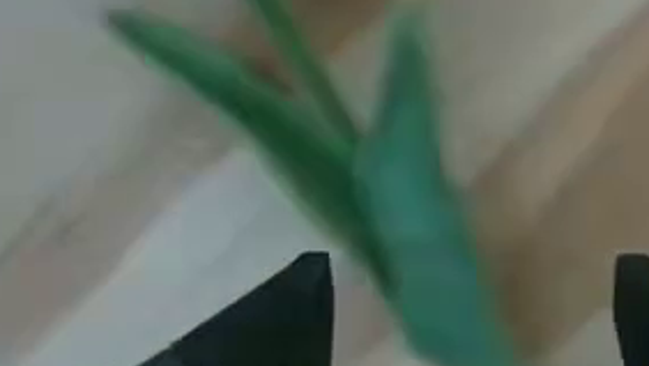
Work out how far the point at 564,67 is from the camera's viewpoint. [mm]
About 119 mm
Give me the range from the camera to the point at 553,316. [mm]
About 142 mm
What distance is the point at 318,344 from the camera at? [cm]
About 9.4 cm
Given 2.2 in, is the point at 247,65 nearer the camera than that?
No
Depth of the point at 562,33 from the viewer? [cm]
About 11.6 cm
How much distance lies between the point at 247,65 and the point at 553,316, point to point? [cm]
About 7.5 cm
